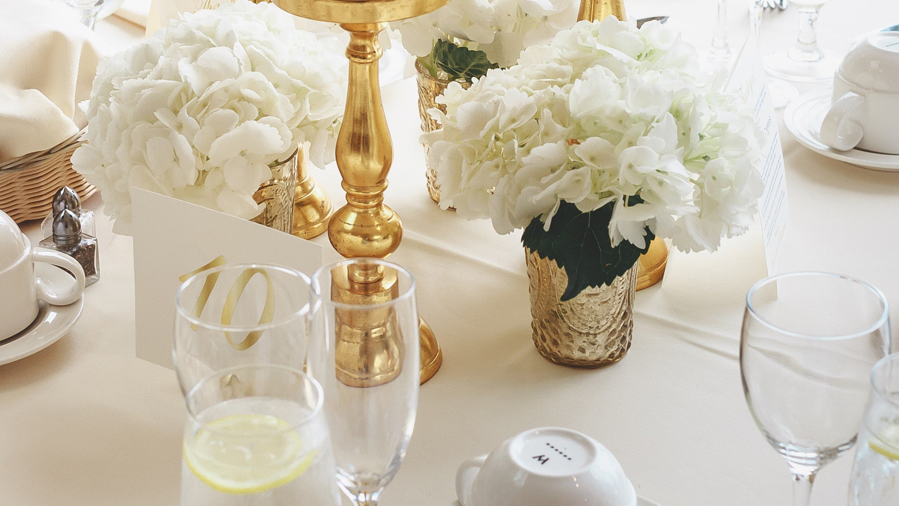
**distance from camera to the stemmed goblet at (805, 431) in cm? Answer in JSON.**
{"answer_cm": 115.8}

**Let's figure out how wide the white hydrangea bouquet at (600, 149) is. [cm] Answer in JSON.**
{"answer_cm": 17.8}

